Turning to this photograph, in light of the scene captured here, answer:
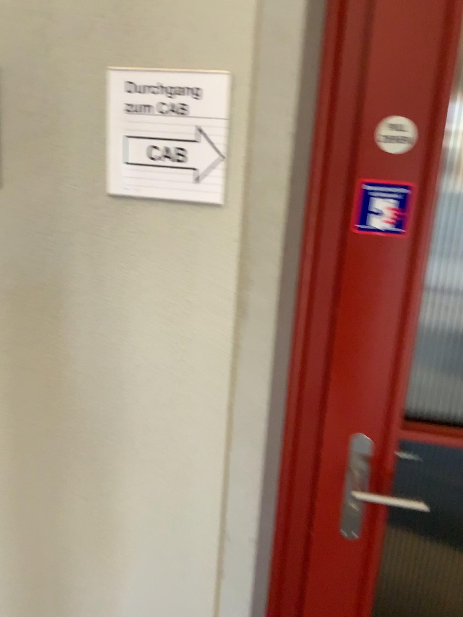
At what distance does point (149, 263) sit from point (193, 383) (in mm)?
243

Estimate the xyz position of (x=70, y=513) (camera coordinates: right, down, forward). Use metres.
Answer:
(-0.35, 0.46, 1.12)

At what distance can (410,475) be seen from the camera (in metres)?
0.94

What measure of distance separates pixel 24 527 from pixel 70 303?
551mm

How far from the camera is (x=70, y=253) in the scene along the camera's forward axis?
973mm

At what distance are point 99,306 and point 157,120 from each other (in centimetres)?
36

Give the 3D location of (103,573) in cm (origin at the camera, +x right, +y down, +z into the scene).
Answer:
(-28, 60, 114)

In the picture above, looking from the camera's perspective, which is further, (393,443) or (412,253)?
(393,443)

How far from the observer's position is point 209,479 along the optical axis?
3.35 feet

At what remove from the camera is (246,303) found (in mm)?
884

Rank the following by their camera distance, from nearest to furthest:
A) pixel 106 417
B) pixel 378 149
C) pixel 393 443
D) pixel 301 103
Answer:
pixel 301 103
pixel 378 149
pixel 393 443
pixel 106 417

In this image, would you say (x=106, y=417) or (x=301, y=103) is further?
(x=106, y=417)

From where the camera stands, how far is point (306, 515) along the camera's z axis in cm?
107

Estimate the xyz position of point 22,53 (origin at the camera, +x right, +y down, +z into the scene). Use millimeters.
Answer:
(-370, -440, 906)

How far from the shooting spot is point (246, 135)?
2.75 feet

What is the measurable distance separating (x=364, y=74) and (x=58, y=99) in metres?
0.53

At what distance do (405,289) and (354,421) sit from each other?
0.28 metres

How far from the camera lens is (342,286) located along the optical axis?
95 centimetres

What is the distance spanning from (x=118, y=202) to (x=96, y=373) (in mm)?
343

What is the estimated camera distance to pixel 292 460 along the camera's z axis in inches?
40.7

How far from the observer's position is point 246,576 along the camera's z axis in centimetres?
101

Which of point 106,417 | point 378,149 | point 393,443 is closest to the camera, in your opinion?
point 378,149

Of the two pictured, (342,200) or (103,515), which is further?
(103,515)
